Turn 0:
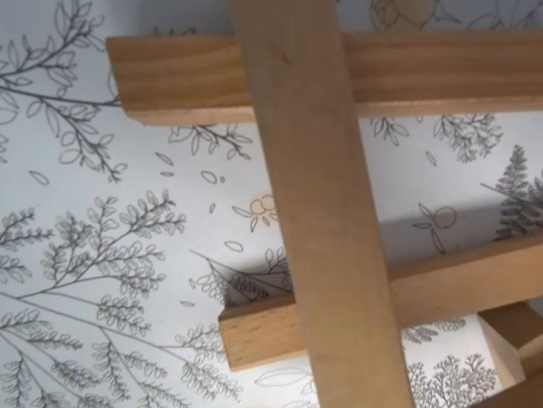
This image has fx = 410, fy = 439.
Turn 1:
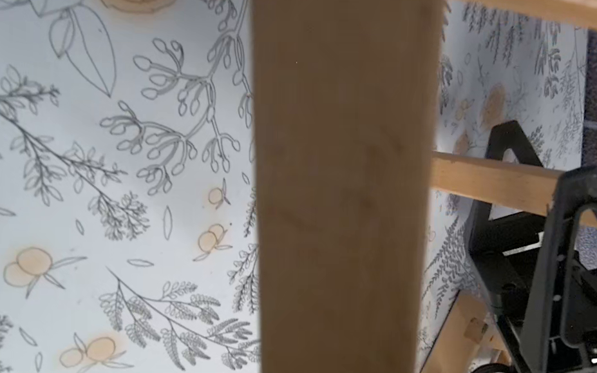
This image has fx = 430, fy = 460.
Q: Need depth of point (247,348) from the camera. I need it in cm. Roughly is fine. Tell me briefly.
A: Its depth is about 24 cm.
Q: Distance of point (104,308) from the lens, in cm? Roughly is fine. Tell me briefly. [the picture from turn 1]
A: 18 cm.
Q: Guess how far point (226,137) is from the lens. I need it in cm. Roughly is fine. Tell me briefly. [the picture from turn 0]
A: Roughly 13 cm.
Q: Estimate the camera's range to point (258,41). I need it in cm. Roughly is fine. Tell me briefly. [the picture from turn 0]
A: Its depth is about 9 cm.
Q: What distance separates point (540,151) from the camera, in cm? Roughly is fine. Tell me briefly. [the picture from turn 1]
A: Point (540,151) sits about 40 cm away.
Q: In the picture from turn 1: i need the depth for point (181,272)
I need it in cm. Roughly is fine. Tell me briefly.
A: Maybe 20 cm.
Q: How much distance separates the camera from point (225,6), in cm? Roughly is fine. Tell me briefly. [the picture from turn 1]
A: It's roughly 17 cm from the lens.
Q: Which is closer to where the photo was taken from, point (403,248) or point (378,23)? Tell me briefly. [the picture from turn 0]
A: The nearer one is point (378,23).
